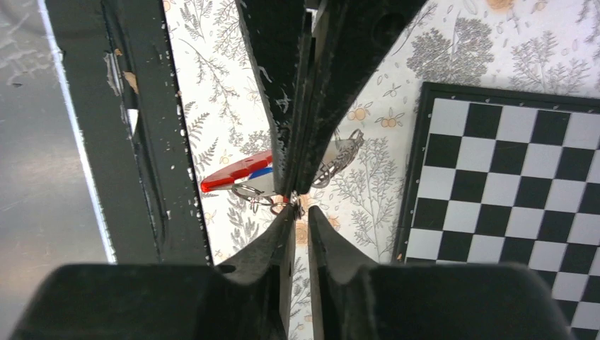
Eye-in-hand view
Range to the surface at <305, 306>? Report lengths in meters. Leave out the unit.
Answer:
0.394
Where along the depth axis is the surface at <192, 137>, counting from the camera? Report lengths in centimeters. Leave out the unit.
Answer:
34.9
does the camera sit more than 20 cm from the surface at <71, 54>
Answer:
Yes.
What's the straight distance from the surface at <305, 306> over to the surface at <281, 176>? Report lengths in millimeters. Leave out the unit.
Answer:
321
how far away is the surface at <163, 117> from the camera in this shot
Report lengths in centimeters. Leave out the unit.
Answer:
34.4
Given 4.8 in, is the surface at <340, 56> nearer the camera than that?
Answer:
Yes.
